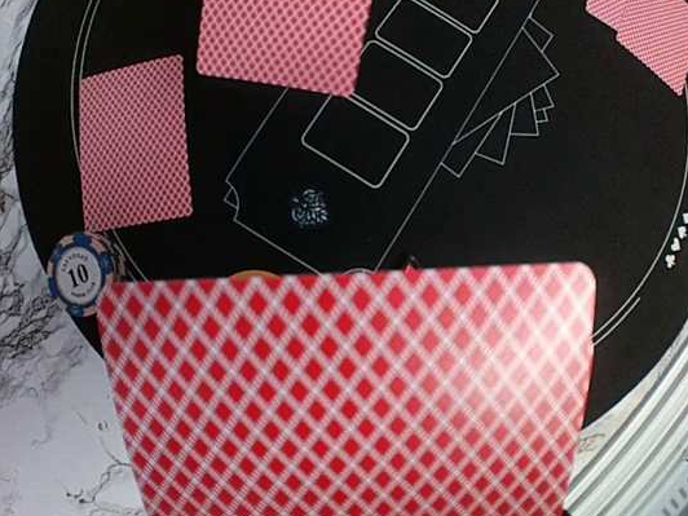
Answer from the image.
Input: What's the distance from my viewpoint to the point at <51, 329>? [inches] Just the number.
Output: 8.2
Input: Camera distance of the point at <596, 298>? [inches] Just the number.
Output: 8.7
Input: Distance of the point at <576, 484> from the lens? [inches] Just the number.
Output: 9.0
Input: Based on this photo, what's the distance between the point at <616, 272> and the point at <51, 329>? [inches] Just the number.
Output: 12.9
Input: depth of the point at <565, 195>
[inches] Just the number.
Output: 8.6
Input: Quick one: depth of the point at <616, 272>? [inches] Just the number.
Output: 8.7
